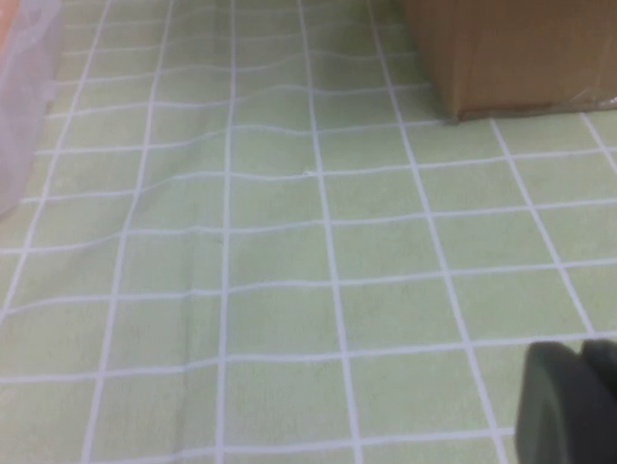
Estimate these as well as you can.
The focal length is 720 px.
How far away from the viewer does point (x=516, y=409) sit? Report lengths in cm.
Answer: 25.6 cm.
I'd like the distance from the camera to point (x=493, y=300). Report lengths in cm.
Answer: 29.7 cm.
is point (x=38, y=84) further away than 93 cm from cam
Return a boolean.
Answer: False
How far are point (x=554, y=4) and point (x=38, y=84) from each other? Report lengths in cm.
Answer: 27.3 cm.
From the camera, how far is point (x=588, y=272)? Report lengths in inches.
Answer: 12.0 in.
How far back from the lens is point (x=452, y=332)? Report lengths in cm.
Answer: 28.5 cm.
